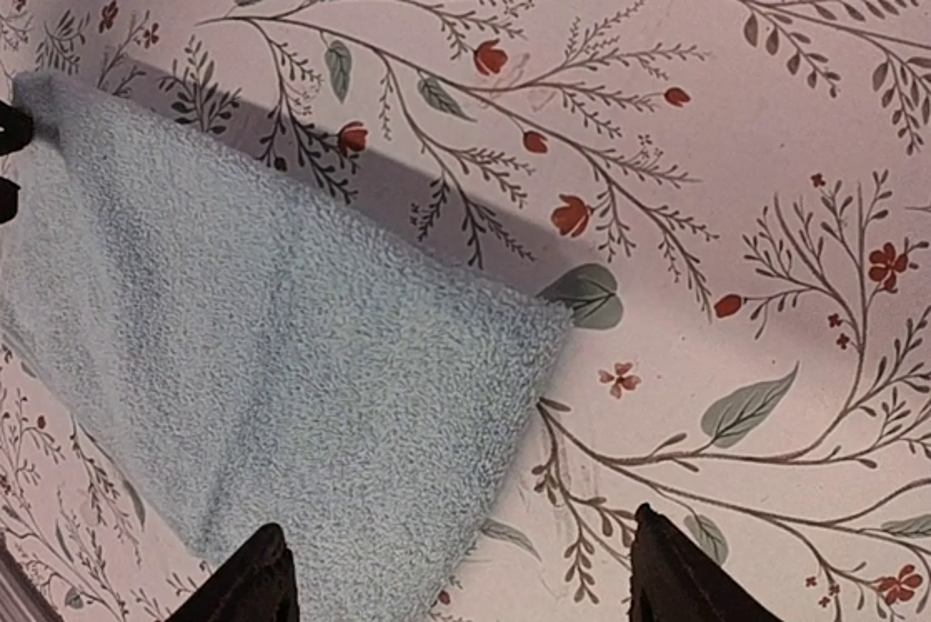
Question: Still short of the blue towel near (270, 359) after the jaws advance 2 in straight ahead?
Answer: Yes

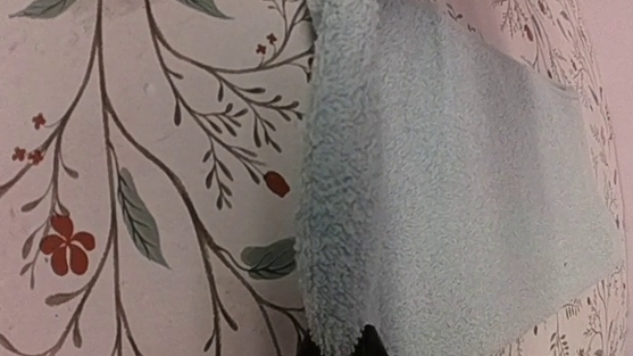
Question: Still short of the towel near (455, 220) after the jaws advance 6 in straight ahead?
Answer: No

